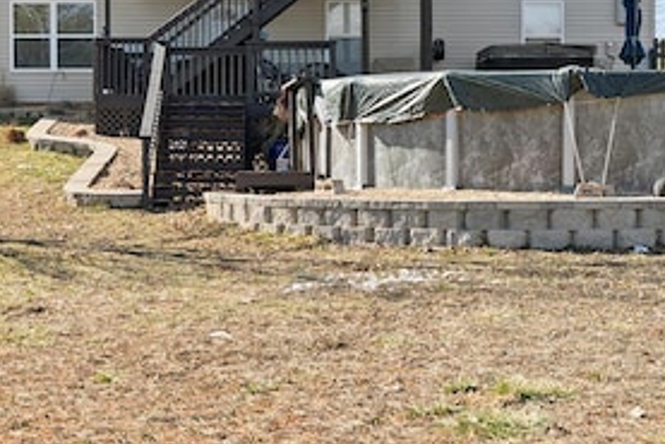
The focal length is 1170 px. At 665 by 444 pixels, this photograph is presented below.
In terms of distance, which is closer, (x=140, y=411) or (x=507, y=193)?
(x=140, y=411)

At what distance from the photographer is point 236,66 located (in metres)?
17.7

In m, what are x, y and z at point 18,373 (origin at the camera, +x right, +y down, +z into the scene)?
(-1.69, 0.81, 6.35)

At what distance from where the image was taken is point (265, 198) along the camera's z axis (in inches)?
471

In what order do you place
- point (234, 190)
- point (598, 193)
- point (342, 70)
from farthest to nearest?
point (342, 70), point (234, 190), point (598, 193)

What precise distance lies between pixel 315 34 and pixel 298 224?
11.0 metres

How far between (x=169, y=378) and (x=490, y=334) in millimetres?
2051

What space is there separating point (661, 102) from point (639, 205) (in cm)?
151

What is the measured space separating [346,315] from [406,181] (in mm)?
4805

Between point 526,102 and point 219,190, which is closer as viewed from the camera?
point 526,102

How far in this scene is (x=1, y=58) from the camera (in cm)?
2179

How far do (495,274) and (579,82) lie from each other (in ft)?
9.50

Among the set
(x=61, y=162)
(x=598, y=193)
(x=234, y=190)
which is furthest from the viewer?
(x=61, y=162)

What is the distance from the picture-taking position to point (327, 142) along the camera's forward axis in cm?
1426

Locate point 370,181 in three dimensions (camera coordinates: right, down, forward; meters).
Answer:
(0.43, -0.46, 12.90)

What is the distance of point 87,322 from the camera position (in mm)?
7792

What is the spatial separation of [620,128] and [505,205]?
1.76 m

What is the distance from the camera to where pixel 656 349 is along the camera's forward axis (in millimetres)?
6606

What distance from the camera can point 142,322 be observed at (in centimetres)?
775

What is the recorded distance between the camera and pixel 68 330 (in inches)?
297

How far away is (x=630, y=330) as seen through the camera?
284 inches

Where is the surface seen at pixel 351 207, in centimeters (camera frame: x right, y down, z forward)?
(19, -14, 1133)

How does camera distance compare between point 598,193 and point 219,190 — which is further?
point 219,190
